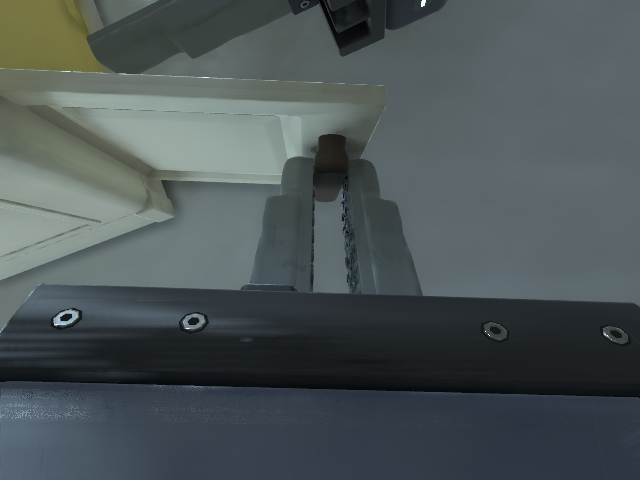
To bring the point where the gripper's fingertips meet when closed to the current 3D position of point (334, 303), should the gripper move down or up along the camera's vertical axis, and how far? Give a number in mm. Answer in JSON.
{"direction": "down", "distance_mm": 33}

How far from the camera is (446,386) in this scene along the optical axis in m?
0.07

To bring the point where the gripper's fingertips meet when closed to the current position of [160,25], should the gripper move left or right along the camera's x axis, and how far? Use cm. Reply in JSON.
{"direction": "left", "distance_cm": 6.0}

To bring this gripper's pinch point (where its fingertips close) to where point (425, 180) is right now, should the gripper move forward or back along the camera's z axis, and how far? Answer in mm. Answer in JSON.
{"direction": "forward", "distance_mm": 89}

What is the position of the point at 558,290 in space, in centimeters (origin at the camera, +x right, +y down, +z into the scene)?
(13.8, 2.9, 25.0)

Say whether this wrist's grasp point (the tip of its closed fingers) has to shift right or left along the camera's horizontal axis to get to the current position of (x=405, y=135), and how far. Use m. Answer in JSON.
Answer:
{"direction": "right", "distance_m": 0.047}

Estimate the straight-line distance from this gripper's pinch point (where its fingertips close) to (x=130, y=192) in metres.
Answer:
0.09

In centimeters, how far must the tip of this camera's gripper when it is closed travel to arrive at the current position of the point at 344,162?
2.5

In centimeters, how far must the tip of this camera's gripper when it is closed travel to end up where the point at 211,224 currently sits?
10.7

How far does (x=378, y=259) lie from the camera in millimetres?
107

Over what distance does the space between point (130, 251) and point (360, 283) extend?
0.18 metres

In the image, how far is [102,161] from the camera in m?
0.17

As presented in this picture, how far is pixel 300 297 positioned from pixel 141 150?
0.12 m

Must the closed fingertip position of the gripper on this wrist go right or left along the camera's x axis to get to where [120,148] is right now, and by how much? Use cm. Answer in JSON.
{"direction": "left", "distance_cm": 8.3}

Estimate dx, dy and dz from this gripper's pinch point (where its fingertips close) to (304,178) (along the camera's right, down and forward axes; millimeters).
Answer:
(-8, 2, -20)

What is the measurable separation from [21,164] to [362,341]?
109 mm

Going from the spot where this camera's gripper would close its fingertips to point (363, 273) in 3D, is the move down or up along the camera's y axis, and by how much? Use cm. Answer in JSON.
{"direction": "down", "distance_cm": 3.0}

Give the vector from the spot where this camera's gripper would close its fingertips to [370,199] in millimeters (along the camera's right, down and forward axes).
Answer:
(12, 10, -31)

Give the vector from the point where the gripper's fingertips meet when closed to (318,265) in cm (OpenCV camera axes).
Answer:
(-0.4, 3.6, 8.5)

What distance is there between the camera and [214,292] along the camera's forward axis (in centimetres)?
7.8
